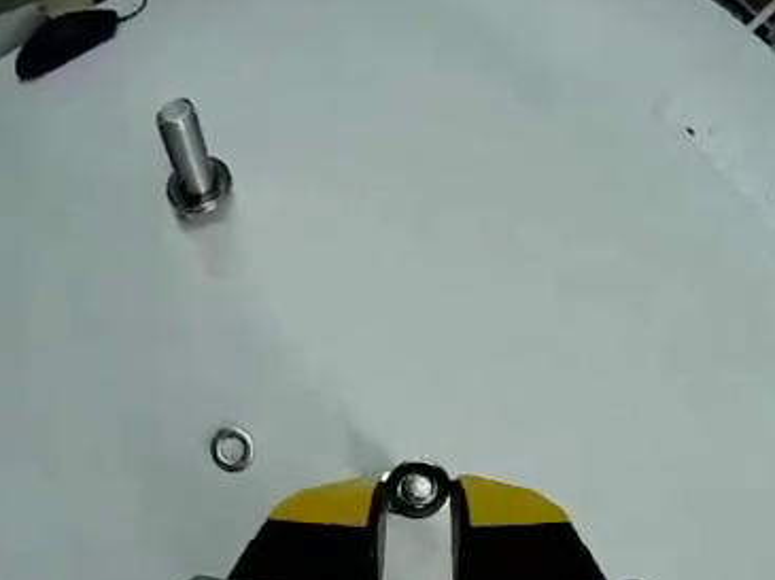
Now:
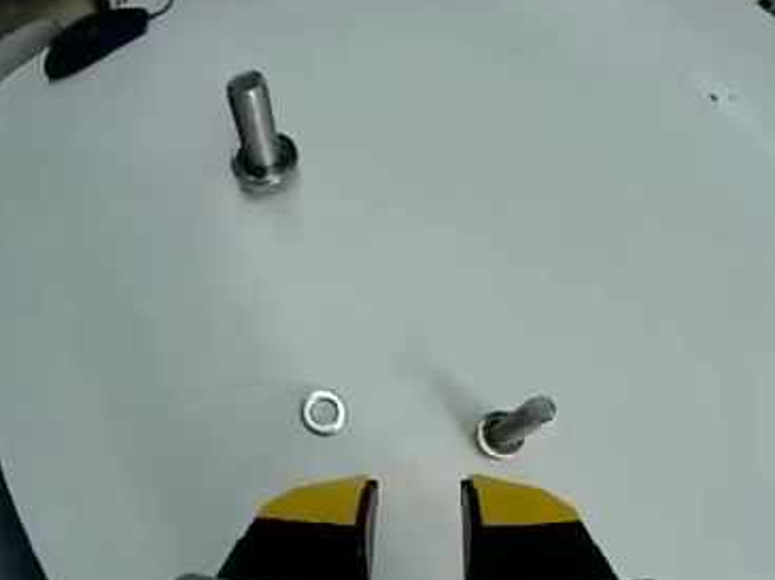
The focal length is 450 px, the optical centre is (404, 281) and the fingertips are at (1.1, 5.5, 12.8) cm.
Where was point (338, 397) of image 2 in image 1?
[247, 434]
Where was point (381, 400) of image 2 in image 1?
[293, 438]
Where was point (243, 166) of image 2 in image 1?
[178, 192]
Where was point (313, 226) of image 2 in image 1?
[241, 257]
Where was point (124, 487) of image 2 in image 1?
[58, 506]
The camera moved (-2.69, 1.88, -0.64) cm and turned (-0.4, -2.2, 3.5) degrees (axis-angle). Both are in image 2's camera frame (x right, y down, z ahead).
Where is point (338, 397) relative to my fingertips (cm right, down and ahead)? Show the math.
In image 1: (247, 434)
Lens distortion: too large to triangulate
Depth by eye ≈ 18.3 cm
Right of the camera ≈ -2.8 cm
Down from the camera ≈ 4.9 cm
From the fingertips = (right, down, depth) - fingertips = (-2.8, 4.9, 18.3) - (1.1, 5.5, 12.8) = (-3.9, -0.6, 5.5) cm
Is that point where the fingertips would close? no
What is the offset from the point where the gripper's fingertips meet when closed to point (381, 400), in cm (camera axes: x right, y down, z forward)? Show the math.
In image 1: (293, 438)
Lens distortion: too large to triangulate
Depth by eye ≈ 18.5 cm
Right of the camera = (x - centre x) · depth / focal length = (381 - 404) · 18.5 / 450 = -0.9 cm
Down from the camera = (y - centre y) · depth / focal length = (400 - 281) · 18.5 / 450 = 4.9 cm
From the fingertips = (right, down, depth) - fingertips = (-0.9, 4.9, 18.5) - (1.1, 5.5, 12.8) = (-2.0, -0.6, 5.7) cm
Is that point where the fingertips would close? no
